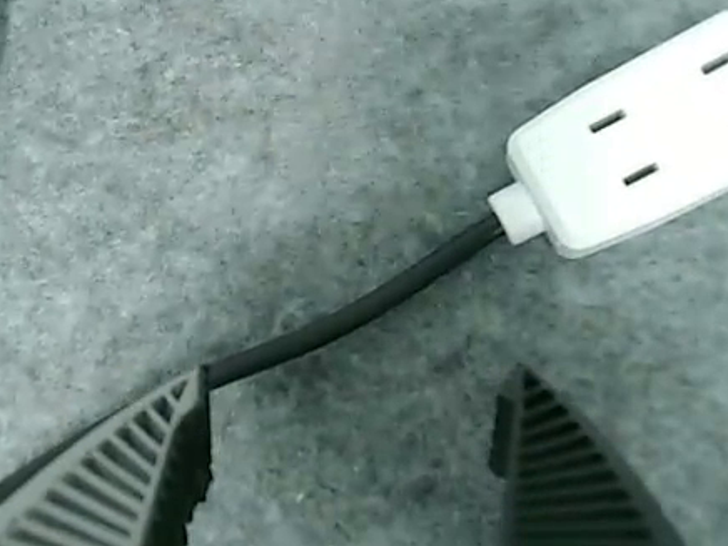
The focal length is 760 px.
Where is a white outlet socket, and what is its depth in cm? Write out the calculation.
Pixel: (662, 131)
Opposite edges: (607, 74), (682, 212)
Size in pixels = sqrt((682 - 607)^2 + (212 - 74)^2) = 157 px
True size: about 2.8 cm
Distance from the camera = focal length * true size / size in pixels = 760 * 2.8 / 157 = 13.6 cm
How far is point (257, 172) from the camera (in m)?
0.159
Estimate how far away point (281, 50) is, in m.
0.159
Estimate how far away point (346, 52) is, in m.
0.158
